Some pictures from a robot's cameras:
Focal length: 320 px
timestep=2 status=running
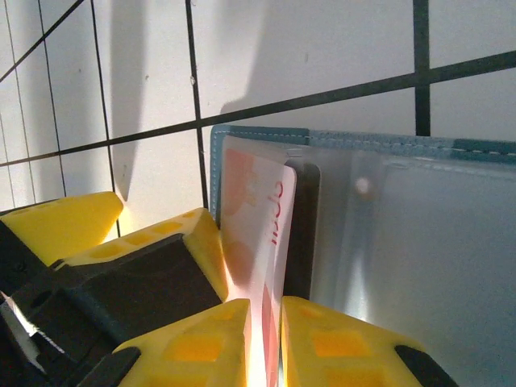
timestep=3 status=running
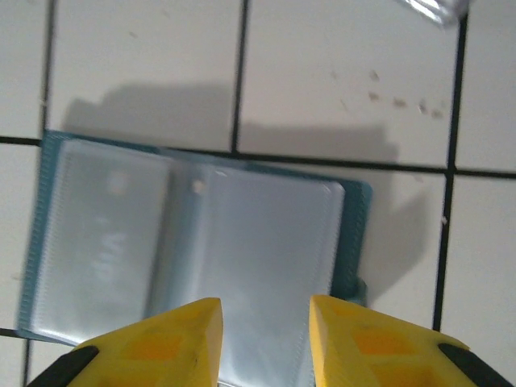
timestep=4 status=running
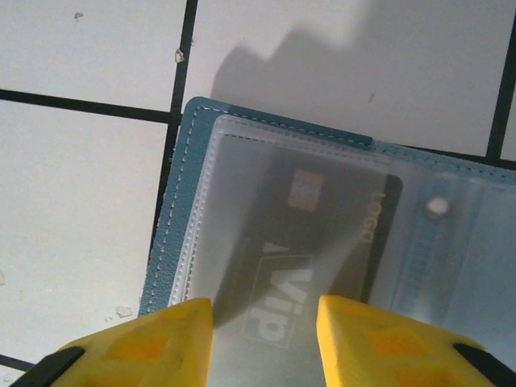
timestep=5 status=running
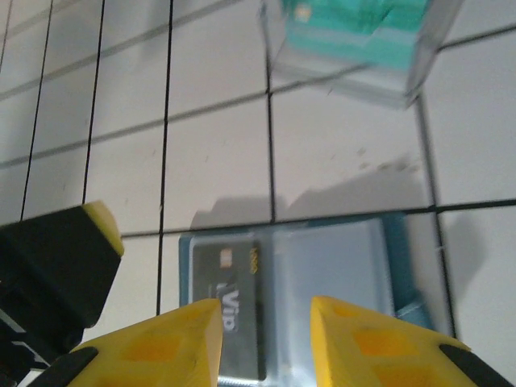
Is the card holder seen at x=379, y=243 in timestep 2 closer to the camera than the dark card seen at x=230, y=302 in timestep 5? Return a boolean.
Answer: true
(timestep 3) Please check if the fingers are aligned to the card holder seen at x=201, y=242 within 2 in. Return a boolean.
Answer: true
